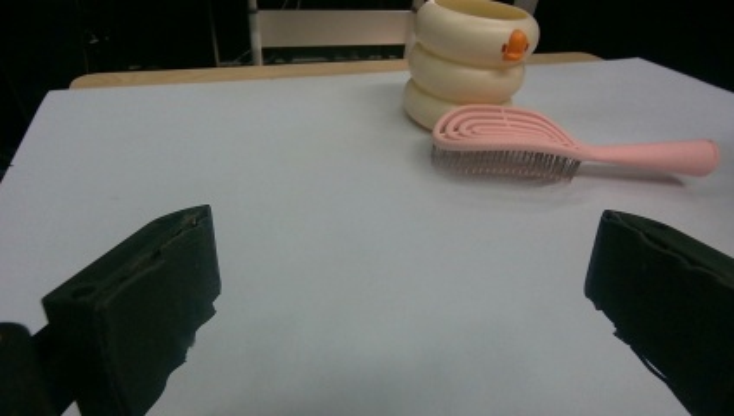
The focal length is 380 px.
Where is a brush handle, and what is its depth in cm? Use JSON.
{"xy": [686, 158], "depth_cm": 29.2}
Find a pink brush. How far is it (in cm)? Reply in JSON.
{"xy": [492, 139], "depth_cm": 27.0}
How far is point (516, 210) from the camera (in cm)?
26.4
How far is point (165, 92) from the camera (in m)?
0.35
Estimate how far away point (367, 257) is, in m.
0.22
